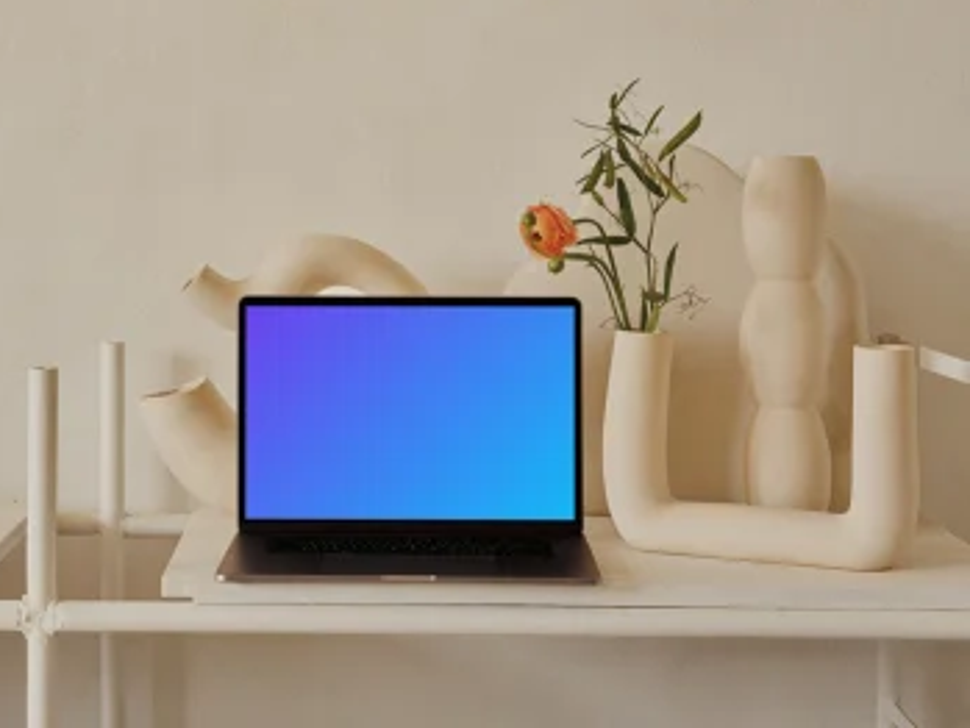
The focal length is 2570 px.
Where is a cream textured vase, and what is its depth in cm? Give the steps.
Location: (785, 334)
Opposite edges: (782, 156), (790, 507)
Size in the image = sqrt((790 - 782)**2 + (507 - 156)**2) = 351 px
Physical size ~ 36.6 cm
Depth = focal length * physical size / size in the image = 2570 * 36.6 / 351 = 268.0 cm
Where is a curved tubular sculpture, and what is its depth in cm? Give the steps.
Location: (760, 523)
Opposite edges: (604, 459), (918, 482)
Size in the image = sqrt((918 - 604)**2 + (482 - 459)**2) = 315 px
Physical size ~ 31.6 cm
Depth = focal length * physical size / size in the image = 2570 * 31.6 / 315 = 257.8 cm
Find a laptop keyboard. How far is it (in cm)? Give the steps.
Location: (412, 546)
Opposite edges: (270, 543), (548, 548)
Size in the image = sqrt((548 - 270)**2 + (548 - 543)**2) = 278 px
Physical size ~ 28.4 cm
Depth = focal length * physical size / size in the image = 2570 * 28.4 / 278 = 262.5 cm
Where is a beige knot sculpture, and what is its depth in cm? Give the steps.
Location: (220, 298)
Opposite edges: (165, 462), (343, 237)
Size in the image = sqrt((343 - 165)**2 + (462 - 237)**2) = 287 px
Physical size ~ 31.3 cm
Depth = focal length * physical size / size in the image = 2570 * 31.3 / 287 = 280.3 cm
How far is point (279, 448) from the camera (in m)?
2.669
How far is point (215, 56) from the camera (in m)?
2.947
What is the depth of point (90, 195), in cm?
295.9
